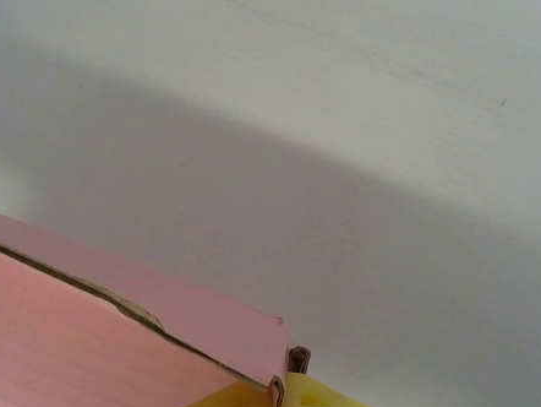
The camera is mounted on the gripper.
Prompt: Can you tell how far pixel [28, 201] is from the camera?
(A) 16 in
(B) 3 in
(C) 5 in
(D) 9 in
Response: D

Prompt: How much distance separates the camera from pixel [360, 352]?
(A) 8 in
(B) 11 in
Response: A

Prompt: Where along the depth axis is pixel [482, 363], counting from the camera?
(A) 12 in
(B) 8 in
(C) 3 in
(D) 5 in
Response: B

Prompt: What is the depth value of pixel [323, 308]?
(A) 12 in
(B) 8 in
Response: B

Prompt: Tell me how far into the scene pixel [222, 255] sits, measured from the camera.
(A) 8 in
(B) 5 in
Response: A

Prompt: Say whether pixel [294, 277] is located less than 3 in from the camera that shot this.
(A) Yes
(B) No
Response: B

Prompt: Distance between pixel [222, 255] and pixel [323, 308] please
(A) 4 in
(B) 2 in
(C) 8 in
Response: B

Prompt: the depth at pixel [216, 115]?
(A) 9 in
(B) 16 in
Response: A

